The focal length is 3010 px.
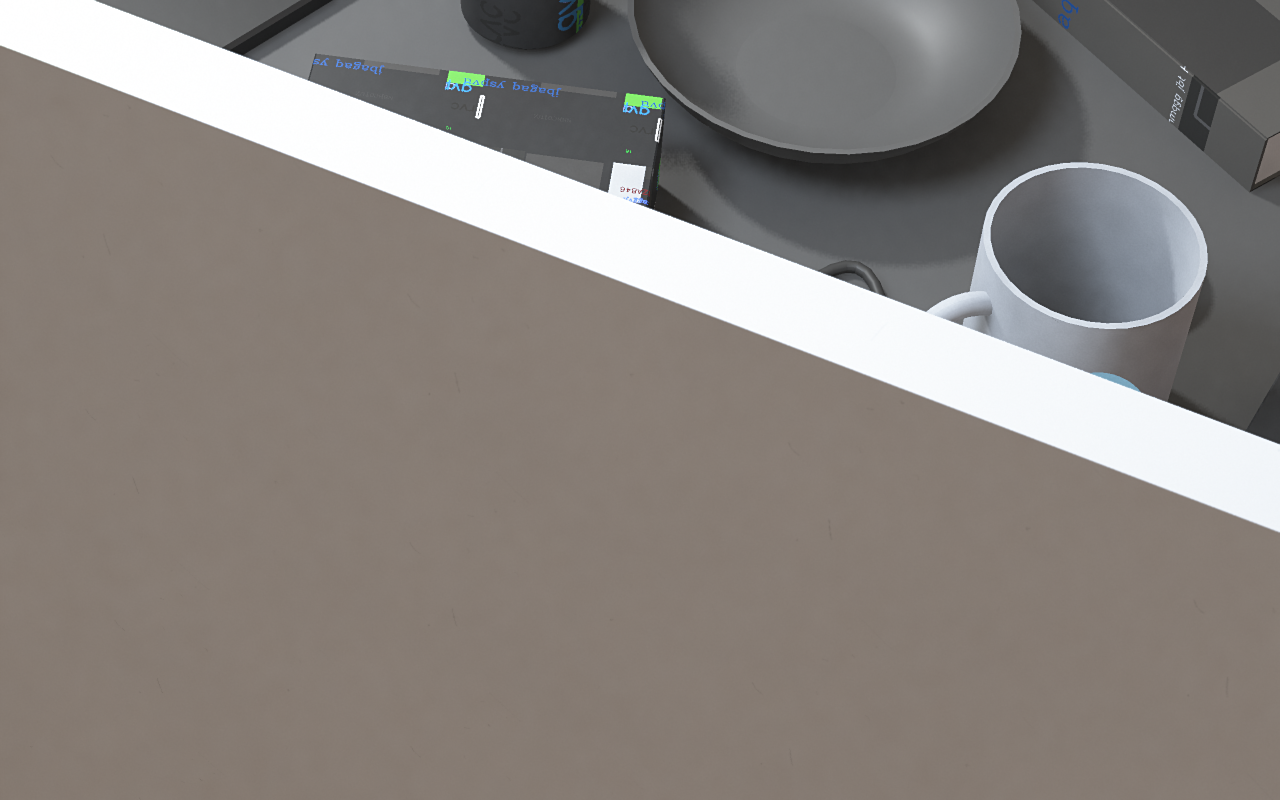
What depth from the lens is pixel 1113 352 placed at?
1200 millimetres

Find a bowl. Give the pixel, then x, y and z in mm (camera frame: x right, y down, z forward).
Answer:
[829,69], at (89, -156, 1420)

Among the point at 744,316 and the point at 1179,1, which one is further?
the point at 1179,1

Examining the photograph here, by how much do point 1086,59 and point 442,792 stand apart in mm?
777

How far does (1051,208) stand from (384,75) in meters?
0.300

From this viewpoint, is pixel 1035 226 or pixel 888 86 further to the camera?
pixel 888 86

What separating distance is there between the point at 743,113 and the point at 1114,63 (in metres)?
0.183

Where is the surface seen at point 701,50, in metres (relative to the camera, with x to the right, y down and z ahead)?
(0.029, -0.165, 1.419)

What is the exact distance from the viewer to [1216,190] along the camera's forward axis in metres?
1.389

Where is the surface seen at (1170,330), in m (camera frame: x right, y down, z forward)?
(0.212, -0.028, 1.204)

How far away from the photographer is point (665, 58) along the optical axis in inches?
54.91

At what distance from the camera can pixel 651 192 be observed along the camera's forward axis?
130.8cm

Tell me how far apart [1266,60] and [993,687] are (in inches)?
32.60

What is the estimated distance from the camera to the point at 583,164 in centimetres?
130.0

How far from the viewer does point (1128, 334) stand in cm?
119.2

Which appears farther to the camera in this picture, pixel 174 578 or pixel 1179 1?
pixel 1179 1

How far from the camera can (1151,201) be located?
4.083 feet

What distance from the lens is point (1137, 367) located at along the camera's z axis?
1.212 meters
